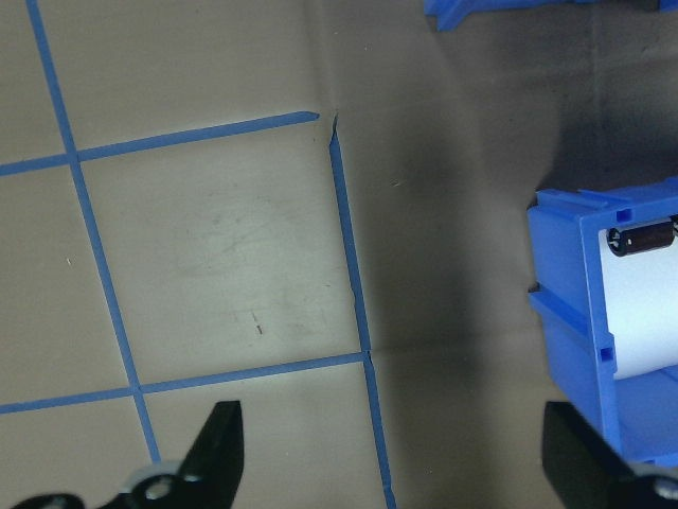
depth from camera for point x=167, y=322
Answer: 486 mm
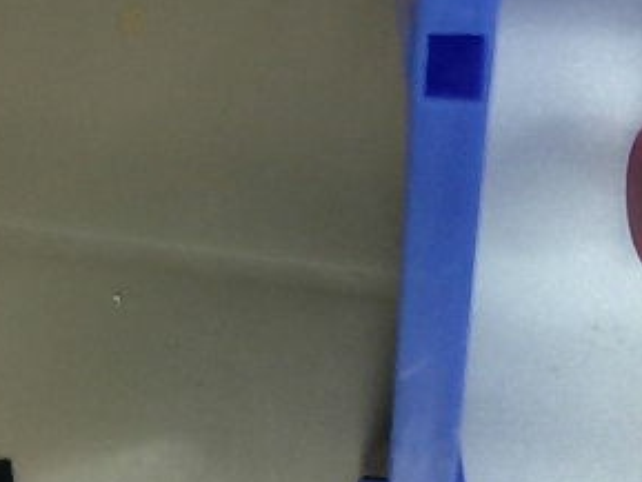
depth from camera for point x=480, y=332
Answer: 303 mm
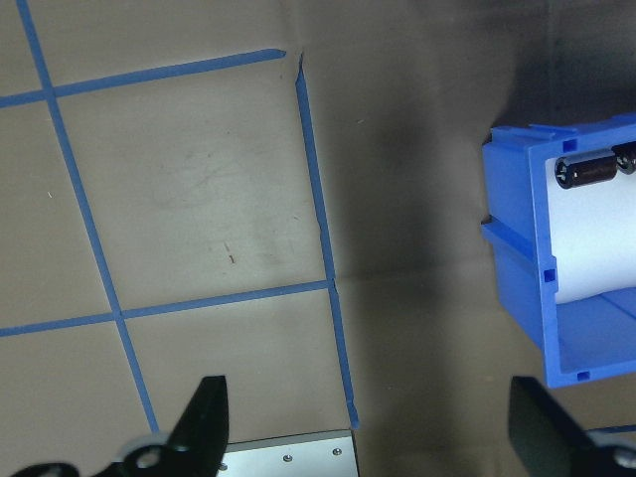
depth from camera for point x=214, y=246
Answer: 485 mm
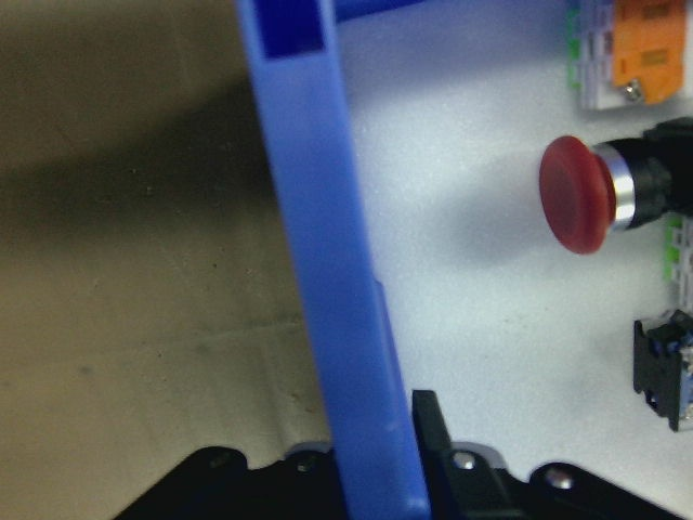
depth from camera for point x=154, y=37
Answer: 198 mm
